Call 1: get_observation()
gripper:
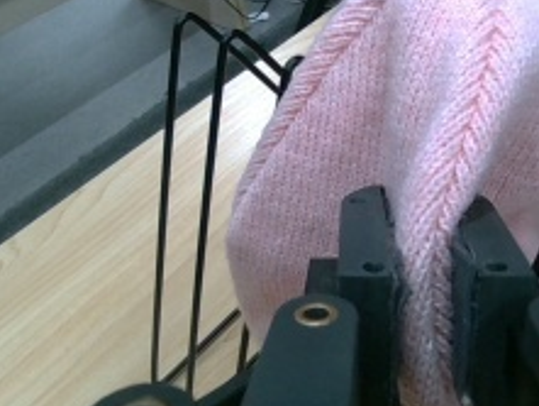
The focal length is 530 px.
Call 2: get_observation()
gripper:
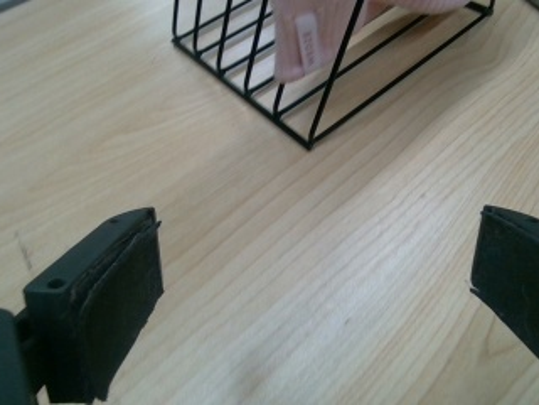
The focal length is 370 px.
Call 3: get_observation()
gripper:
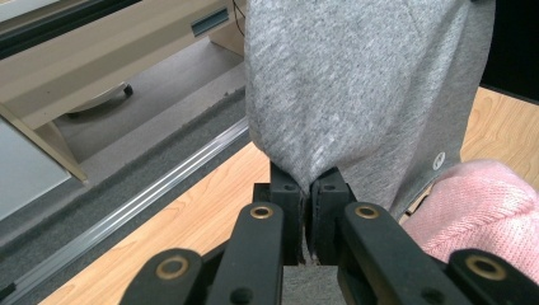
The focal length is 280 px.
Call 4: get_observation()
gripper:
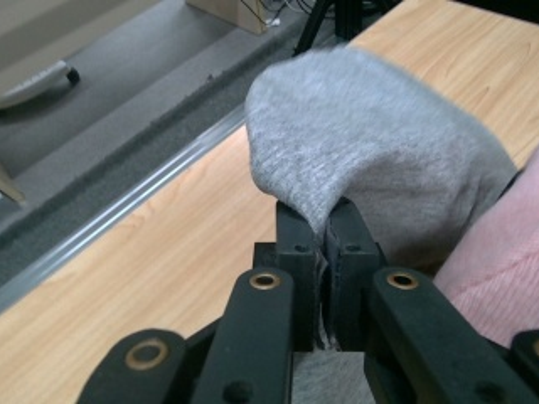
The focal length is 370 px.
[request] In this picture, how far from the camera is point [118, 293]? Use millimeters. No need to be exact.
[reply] The range from the camera to point [118, 293] is 330 mm.
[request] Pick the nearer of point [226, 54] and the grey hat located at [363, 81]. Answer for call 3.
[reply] Measured from the camera, the closer of point [226, 54] and the grey hat located at [363, 81] is the grey hat located at [363, 81].
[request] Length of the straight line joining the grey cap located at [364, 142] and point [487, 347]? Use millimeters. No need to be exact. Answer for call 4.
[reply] From the grey cap located at [364, 142] to point [487, 347] it is 73 mm.
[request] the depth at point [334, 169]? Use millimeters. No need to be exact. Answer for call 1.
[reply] The depth of point [334, 169] is 127 mm.
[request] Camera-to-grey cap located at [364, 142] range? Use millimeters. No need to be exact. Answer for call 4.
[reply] The grey cap located at [364, 142] has a depth from the camera of 115 mm.
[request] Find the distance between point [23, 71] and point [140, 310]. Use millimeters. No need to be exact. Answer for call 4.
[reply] The estimated distance from point [140, 310] to point [23, 71] is 1068 mm.
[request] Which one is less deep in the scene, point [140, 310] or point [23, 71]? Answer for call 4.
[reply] Between point [140, 310] and point [23, 71], the lens is nearest to point [140, 310].
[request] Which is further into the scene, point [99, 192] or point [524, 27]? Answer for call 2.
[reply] Comparing point [524, 27] and point [99, 192], the more distant object is point [524, 27].
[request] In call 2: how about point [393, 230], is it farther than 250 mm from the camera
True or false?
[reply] false
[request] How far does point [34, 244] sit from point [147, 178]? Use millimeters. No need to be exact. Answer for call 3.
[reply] Taking depth into account, point [147, 178] and point [34, 244] are 480 mm apart.
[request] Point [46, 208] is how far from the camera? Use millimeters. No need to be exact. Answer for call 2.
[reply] From the lens, point [46, 208] is about 215 mm away.
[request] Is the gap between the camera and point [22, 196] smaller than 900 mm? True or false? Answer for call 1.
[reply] false
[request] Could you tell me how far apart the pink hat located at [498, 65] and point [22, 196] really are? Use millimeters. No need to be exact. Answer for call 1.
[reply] The distance of the pink hat located at [498, 65] from point [22, 196] is about 1416 mm.
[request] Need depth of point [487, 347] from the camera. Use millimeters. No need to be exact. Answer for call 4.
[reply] The distance from the camera to point [487, 347] is 54 mm.
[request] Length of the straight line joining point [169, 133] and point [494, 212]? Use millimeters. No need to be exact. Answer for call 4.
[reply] The 3D distance between point [169, 133] and point [494, 212] comes to 1302 mm.
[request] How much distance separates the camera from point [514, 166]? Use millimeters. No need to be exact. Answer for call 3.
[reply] The z-distance from the camera to point [514, 166] is 371 mm.
